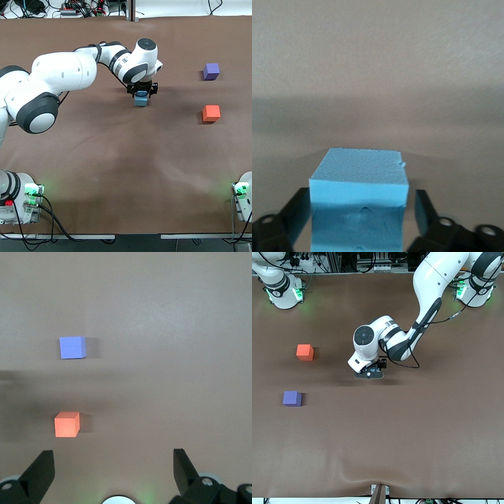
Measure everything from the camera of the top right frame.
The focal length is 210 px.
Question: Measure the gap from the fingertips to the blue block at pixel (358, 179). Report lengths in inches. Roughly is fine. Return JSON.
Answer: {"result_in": 2}

